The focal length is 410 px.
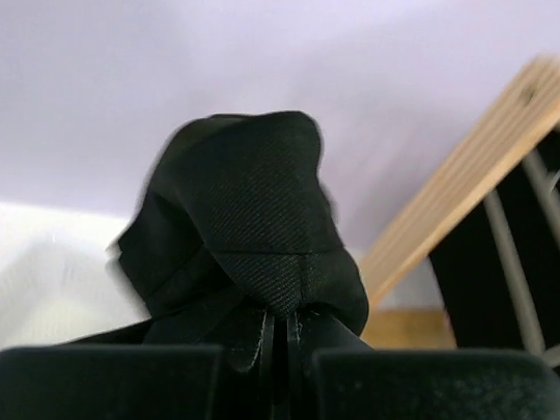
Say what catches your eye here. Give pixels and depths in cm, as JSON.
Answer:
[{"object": "cloth", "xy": [252, 212], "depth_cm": 10.9}]

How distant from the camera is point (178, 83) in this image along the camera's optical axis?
594mm

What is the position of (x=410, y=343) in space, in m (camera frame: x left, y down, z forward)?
(-0.270, 0.278, 0.820)

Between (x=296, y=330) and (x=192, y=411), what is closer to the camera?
(x=192, y=411)

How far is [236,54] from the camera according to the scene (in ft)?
1.887

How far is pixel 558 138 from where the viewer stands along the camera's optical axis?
1.661 feet

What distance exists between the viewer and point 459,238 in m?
0.642

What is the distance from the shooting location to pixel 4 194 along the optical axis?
697mm

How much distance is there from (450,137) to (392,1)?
29.8cm

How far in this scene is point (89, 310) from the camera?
63.1 centimetres

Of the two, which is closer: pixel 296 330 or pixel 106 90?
pixel 296 330

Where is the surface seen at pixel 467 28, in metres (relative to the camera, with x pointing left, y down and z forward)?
(-0.280, -0.271, 0.603)

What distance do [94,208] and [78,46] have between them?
0.312 metres

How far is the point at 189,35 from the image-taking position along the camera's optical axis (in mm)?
547

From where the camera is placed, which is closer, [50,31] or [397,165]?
[50,31]

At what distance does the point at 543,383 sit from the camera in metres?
0.032

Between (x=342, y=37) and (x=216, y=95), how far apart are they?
20.3cm

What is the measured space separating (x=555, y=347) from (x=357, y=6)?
0.500 meters
